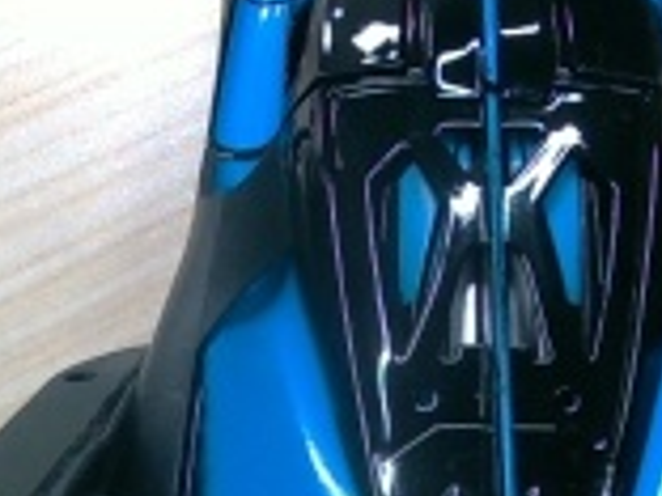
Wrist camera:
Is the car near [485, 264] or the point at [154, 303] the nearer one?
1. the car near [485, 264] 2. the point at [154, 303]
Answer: 1
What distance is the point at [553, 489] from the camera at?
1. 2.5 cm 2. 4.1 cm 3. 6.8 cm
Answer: 3
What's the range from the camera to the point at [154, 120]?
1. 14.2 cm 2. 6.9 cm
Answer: 1
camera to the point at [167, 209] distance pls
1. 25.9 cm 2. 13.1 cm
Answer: 2
